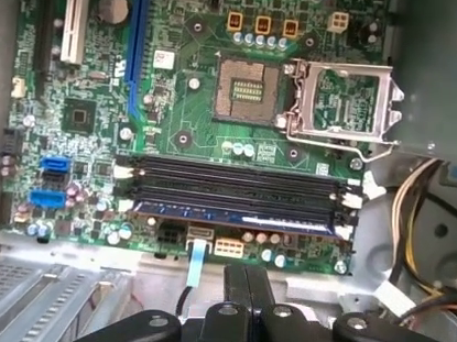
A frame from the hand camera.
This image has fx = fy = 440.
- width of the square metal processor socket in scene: 1.6 in
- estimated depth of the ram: 11.5 in
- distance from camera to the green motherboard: 11.6 in
